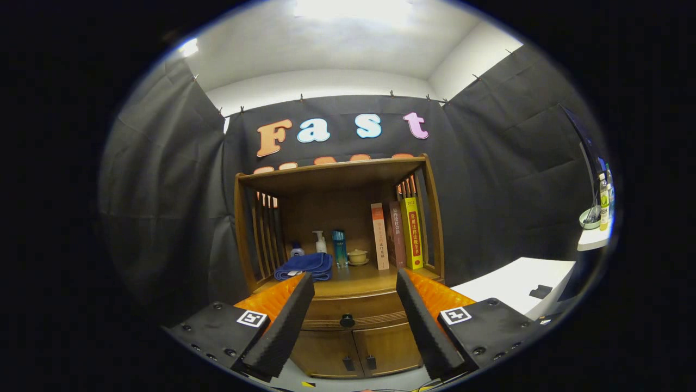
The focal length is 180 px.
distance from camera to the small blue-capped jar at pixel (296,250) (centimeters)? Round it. ~77 centimeters
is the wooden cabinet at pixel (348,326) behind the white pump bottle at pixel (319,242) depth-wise No
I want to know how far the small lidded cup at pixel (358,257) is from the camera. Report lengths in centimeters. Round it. ~73 centimeters
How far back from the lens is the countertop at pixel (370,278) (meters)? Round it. ~0.56 meters
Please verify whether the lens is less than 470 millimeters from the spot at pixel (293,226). No
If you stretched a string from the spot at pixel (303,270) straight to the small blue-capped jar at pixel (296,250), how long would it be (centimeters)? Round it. ~22 centimeters
